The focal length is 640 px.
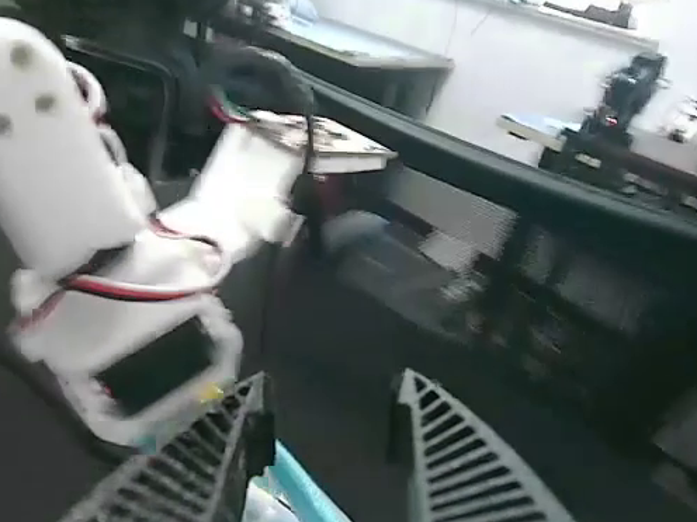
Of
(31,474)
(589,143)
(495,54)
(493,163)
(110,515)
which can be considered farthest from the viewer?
(495,54)

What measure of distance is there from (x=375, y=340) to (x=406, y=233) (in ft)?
0.336

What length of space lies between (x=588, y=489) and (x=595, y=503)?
12mm

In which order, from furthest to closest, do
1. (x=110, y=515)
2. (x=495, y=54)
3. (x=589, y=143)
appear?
(x=495, y=54)
(x=589, y=143)
(x=110, y=515)

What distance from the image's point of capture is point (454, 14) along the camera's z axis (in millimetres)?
2566

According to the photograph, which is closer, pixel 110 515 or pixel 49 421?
pixel 110 515

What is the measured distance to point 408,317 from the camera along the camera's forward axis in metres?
0.596

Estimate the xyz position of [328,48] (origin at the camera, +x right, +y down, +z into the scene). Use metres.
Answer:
(-0.072, -0.748, 2.266)

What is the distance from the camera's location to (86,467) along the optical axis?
0.378 m

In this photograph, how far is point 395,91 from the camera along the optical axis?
8.279ft

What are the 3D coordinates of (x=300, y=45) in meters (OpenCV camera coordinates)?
(-0.173, -0.765, 2.283)

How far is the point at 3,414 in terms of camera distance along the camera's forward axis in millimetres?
401

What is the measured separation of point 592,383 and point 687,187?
78.9 centimetres

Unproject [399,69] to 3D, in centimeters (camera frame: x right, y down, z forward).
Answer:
(19.3, -72.5, 244.1)

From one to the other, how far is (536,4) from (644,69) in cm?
126.3

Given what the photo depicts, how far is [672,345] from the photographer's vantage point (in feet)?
1.619

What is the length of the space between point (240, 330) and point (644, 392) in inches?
13.14

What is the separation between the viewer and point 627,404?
54.0cm

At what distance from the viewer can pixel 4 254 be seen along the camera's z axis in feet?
1.816

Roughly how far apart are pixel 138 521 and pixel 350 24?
2948mm

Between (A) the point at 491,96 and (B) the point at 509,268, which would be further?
(A) the point at 491,96

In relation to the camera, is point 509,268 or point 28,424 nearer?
point 28,424

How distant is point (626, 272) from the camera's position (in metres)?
0.474
